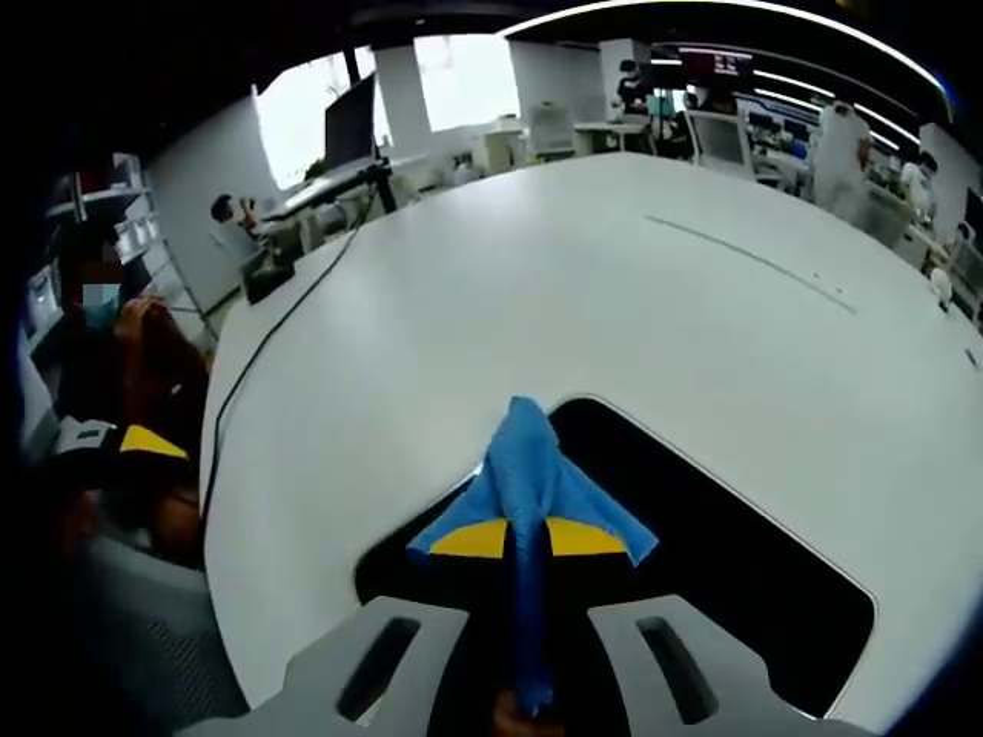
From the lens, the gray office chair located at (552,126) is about 263.5 cm away.
